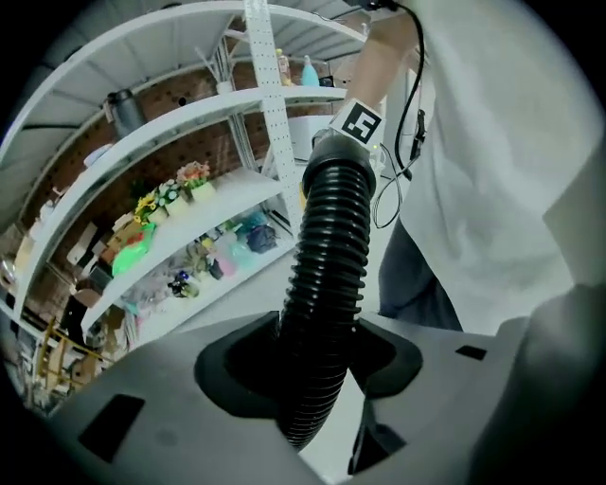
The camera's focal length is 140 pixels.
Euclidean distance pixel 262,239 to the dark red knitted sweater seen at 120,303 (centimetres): dark red knitted sweater not found
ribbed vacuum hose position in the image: 327,246
